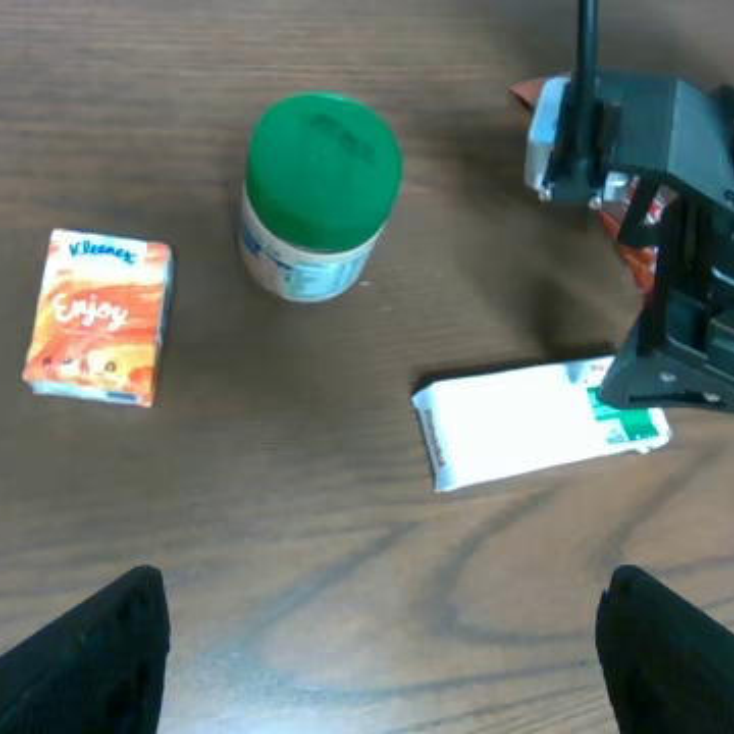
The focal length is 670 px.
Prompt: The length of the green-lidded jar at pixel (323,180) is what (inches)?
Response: My estimate is 3.7 in.

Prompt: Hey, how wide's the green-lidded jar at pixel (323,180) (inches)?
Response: About 2.3 in, judging by the image.

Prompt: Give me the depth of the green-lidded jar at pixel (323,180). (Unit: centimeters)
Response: 27.5 cm, roughly.

